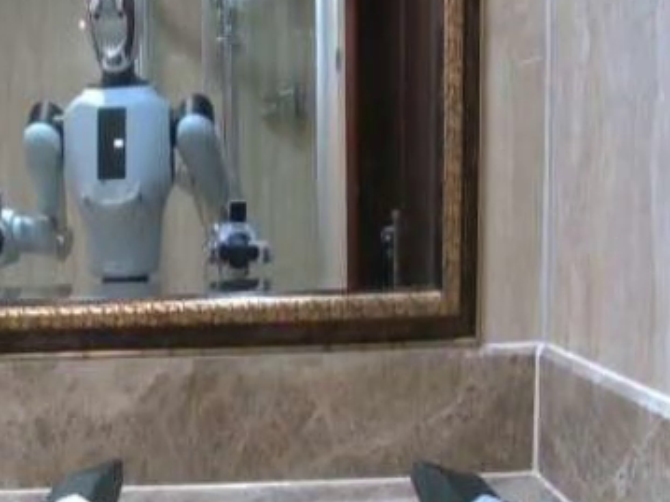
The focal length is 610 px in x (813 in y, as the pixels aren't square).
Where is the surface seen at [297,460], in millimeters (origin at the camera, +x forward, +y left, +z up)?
(667, 43, -173)

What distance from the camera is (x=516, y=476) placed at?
27.89 inches

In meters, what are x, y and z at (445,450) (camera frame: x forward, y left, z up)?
(0.704, -0.120, -0.169)

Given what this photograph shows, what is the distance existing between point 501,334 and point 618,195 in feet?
0.601

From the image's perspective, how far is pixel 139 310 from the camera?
0.619m

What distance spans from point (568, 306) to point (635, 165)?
134mm

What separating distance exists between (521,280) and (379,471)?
25.0cm

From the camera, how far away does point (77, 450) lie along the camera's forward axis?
61.0 cm

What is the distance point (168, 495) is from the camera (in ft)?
2.036

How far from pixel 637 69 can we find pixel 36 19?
1.886 meters

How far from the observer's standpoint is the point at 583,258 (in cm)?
67.8

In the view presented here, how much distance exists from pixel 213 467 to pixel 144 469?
75 millimetres

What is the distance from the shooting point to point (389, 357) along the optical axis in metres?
0.694

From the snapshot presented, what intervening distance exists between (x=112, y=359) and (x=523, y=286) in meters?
0.489

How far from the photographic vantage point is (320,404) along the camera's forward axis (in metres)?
0.674

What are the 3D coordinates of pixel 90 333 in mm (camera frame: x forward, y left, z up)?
(617, 262, -66)

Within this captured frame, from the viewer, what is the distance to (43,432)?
60.3 centimetres

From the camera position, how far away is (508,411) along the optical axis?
2.380ft
